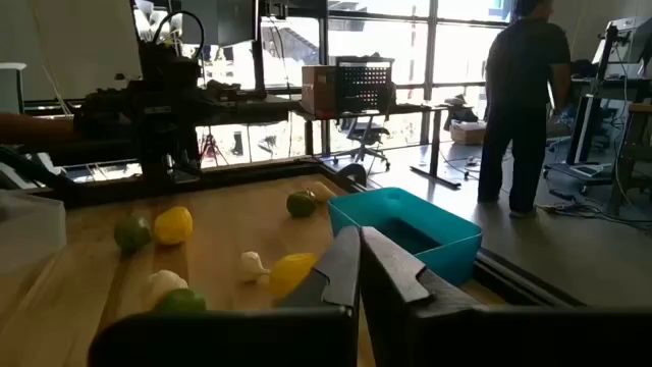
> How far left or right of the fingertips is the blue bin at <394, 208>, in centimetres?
To line the gripper up with the blue bin at <394, 208>, it needs to move 8.7 centimetres to the right.
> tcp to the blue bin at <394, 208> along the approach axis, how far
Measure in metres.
Ignoring sideways offset, the blue bin at <394, 208> is ahead of the fingertips along the gripper's axis by 0.381 metres.
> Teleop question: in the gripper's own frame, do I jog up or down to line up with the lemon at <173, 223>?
For pointing at the lemon at <173, 223>, the required vertical shift in the gripper's own frame is down.
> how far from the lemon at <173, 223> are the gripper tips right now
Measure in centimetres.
The lemon at <173, 223> lies roughly 44.4 centimetres from the fingertips.
